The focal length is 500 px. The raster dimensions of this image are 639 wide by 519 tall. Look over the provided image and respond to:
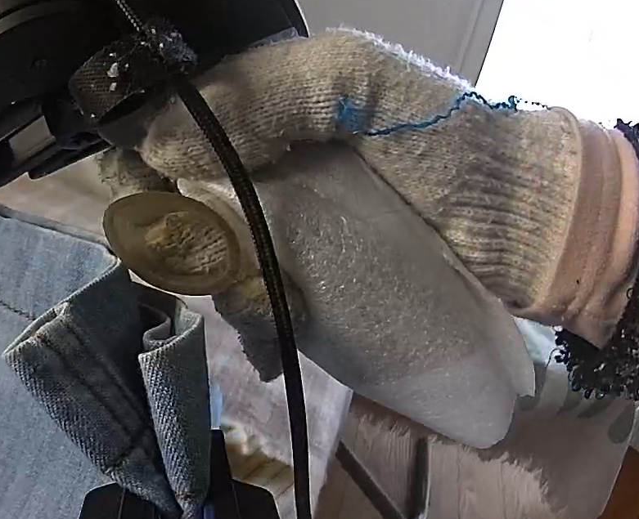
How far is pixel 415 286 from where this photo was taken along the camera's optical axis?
13.7 centimetres

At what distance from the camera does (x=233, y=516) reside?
0.08 meters

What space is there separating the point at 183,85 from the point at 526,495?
40.98 inches

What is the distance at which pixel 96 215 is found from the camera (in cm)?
46.2

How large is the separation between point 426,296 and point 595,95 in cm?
140.4

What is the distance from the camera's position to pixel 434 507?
0.79 m

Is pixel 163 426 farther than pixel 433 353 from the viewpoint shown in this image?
No

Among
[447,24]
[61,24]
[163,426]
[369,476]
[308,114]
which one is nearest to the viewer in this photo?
[163,426]

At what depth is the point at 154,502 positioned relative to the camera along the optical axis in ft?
0.27

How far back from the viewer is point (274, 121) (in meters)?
0.12

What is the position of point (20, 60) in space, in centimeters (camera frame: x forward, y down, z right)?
(9.9, -5.0, -6.7)

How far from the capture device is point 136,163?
0.457 feet

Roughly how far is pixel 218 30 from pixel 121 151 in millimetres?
48

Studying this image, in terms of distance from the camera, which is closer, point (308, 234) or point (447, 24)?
point (308, 234)

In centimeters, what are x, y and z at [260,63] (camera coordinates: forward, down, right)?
(12.3, -5.0, -1.3)

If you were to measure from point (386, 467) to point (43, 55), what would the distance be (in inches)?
31.00

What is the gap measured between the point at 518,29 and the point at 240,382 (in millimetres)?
1304

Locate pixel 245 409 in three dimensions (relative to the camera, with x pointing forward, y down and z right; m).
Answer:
(0.288, 0.088, -0.042)

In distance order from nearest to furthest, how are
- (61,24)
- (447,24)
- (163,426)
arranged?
(163,426) → (61,24) → (447,24)

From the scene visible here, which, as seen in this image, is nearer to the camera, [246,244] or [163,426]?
[163,426]

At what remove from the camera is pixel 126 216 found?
127mm

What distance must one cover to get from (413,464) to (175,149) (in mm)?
791

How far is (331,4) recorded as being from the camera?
45.95 inches
